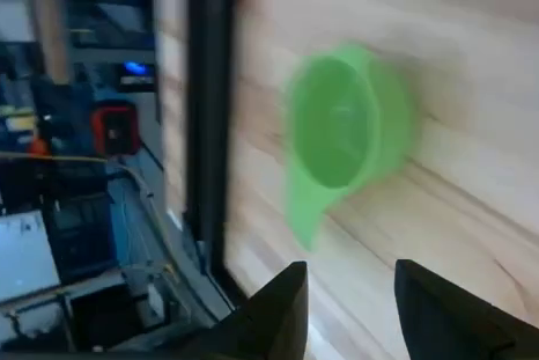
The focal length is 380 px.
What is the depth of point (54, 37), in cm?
128.6
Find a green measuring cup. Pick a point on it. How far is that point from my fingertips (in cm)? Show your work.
Where the fingertips would meet: pixel (349, 278), depth ≈ 11.0 cm
Green measuring cup: pixel (351, 105), depth ≈ 22.9 cm
Ahead = object depth - fingertip depth = 22.9 - 11.0 = 11.9 cm
Right of the fingertips ≈ 1.2 cm
Down from the fingertips ≈ -8.4 cm
Straight-line distance = √(ahead² + right² + down²) = √(11.9² + 1.2² + (-8.4)²) = 14.6 cm
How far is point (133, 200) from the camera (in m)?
3.406
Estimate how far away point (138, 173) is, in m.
3.304
